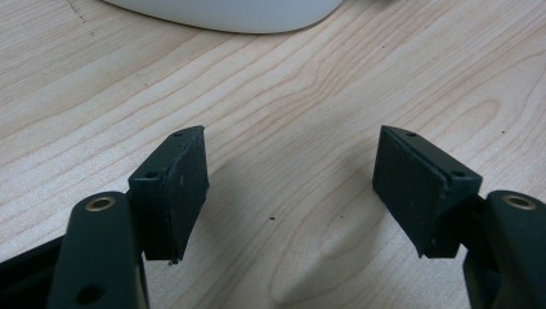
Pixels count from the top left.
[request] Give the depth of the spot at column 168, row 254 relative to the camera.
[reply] 7.1 centimeters.
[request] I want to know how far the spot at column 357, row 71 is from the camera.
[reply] 13.1 centimeters.
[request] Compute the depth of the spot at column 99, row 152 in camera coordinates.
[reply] 11.1 centimeters.
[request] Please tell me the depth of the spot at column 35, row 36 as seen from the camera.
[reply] 13.7 centimeters.
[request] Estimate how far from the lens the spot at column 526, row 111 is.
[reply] 12.2 centimeters.
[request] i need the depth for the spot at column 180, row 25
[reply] 14.2 centimeters.
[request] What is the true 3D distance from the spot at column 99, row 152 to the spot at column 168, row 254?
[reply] 6.4 centimeters.
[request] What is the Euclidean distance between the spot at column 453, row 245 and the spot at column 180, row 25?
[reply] 14.7 centimeters.
